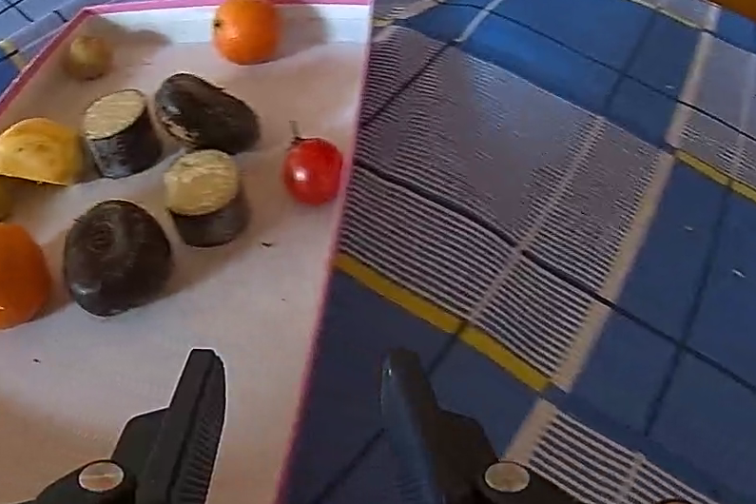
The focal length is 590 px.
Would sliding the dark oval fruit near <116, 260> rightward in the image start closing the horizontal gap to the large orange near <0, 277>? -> No.
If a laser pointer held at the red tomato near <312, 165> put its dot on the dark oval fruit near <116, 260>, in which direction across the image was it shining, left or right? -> Left.
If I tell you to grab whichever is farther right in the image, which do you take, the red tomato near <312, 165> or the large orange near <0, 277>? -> The red tomato.
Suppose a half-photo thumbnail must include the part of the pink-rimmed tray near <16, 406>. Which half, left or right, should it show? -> Left.
